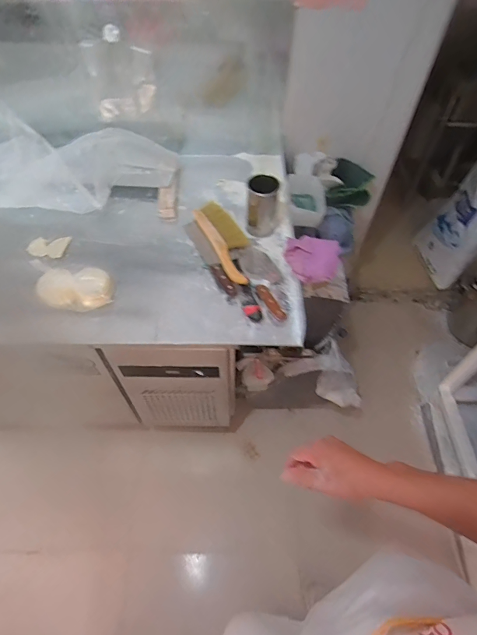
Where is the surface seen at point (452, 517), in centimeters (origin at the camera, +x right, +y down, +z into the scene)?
(25.4, 23.7, 44.0)

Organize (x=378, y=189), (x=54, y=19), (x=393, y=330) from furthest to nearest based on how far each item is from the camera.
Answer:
(x=393, y=330) → (x=378, y=189) → (x=54, y=19)

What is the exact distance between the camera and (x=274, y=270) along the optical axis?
1.086m

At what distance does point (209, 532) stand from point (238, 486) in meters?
0.213

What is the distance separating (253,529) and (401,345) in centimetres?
120.6

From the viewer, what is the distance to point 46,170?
1221mm

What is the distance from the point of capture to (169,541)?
1495mm

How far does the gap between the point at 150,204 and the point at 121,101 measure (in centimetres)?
35.2

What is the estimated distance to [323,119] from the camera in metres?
1.585

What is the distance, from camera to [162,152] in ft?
4.156

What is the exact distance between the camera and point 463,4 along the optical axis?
154.5cm

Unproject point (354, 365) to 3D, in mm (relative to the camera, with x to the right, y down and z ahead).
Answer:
(601, 249, 1917)

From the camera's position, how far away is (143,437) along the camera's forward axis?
5.209ft

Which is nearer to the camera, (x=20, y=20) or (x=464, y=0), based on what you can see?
(x=20, y=20)

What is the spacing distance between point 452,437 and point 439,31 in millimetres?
1554

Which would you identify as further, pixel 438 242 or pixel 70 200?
pixel 438 242

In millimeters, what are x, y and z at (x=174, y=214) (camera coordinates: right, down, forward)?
(-208, -332, 1195)

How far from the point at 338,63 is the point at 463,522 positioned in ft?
4.849

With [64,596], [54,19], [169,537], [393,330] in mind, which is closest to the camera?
[54,19]

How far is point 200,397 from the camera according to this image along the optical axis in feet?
4.124

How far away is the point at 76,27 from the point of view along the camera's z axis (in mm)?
1047

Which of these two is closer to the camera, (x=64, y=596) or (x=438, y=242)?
(x=64, y=596)

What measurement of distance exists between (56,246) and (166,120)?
0.635m
